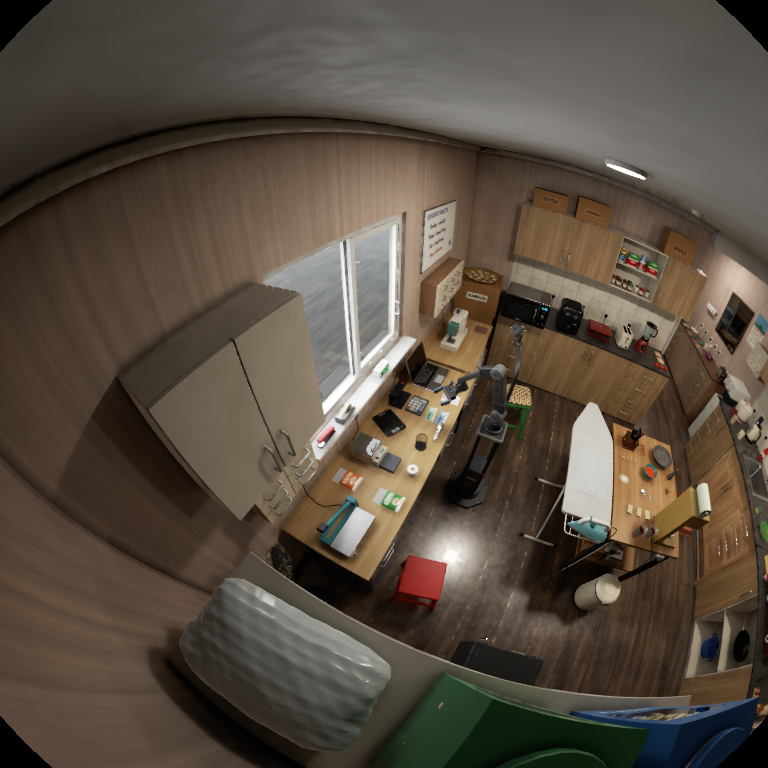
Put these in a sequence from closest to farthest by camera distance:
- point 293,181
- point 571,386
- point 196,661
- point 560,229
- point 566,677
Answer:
point 196,661, point 293,181, point 566,677, point 560,229, point 571,386

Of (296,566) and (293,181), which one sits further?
(296,566)

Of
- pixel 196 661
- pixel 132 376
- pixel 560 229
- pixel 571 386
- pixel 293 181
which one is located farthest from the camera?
pixel 571 386

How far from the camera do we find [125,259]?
1.694 ft

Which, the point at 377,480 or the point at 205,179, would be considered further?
the point at 377,480

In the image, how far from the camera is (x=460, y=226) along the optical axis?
2894mm

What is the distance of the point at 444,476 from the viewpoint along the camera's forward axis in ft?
8.914

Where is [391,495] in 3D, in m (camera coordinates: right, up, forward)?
(0.046, -0.677, 1.775)

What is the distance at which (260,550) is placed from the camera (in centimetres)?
150.1

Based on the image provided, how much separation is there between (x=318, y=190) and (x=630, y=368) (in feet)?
11.464

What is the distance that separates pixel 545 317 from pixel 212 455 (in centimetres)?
309.0

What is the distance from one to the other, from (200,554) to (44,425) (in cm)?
92.2

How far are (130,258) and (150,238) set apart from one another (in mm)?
74

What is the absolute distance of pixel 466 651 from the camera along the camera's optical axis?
931 millimetres

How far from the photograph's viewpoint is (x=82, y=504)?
0.526 meters

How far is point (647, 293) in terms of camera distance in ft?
7.686

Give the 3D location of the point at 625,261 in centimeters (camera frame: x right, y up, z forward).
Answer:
(261.4, 132.6, 239.7)

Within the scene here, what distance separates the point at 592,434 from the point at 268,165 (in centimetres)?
253.9

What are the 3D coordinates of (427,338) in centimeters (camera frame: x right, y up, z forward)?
(43.6, 45.6, 302.0)

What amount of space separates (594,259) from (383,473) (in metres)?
2.921

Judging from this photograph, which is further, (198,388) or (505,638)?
(505,638)

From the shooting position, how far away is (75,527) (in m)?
0.473

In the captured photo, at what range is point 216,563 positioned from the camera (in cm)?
116.1
